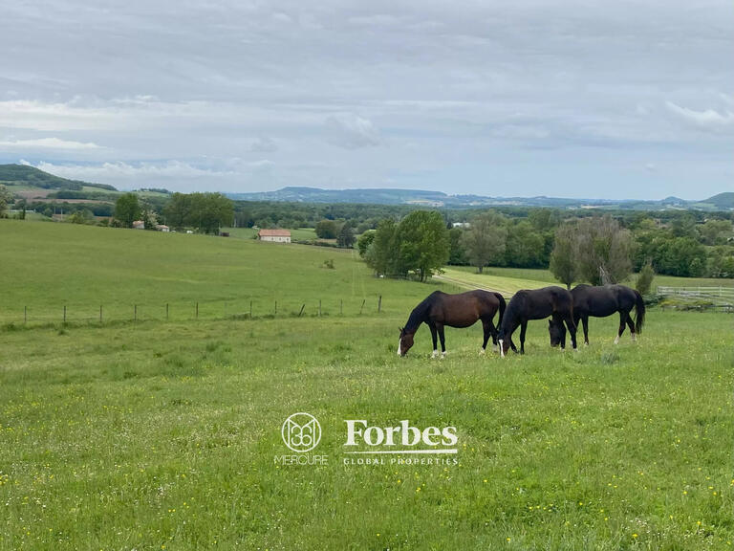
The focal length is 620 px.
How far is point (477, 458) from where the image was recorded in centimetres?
891

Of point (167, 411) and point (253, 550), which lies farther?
point (167, 411)

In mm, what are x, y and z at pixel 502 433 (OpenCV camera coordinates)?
(2141, 2504, 9828)

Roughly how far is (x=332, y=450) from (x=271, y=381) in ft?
22.0

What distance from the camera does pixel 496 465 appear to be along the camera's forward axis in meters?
8.53

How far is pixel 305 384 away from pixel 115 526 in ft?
25.3

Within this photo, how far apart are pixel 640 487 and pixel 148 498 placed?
6.30 meters

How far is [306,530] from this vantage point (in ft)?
23.4

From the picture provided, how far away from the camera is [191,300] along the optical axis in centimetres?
5109

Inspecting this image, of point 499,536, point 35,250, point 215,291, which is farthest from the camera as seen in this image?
point 35,250

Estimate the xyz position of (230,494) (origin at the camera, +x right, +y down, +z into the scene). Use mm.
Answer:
(-1800, 2886, 8203)

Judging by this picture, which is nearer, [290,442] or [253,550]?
[253,550]

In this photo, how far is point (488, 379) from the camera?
13.0 m

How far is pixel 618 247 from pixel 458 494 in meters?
62.7

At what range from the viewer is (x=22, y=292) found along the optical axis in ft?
163

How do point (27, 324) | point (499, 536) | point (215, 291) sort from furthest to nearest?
point (215, 291) → point (27, 324) → point (499, 536)

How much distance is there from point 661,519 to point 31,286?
55691 mm

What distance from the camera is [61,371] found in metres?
20.8

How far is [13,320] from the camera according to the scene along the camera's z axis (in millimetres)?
36906

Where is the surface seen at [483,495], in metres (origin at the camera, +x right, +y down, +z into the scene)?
(1.44, 2.72, 7.68)

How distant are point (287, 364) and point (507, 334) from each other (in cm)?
706

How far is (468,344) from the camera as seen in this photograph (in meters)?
23.3

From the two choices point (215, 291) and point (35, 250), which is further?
point (35, 250)
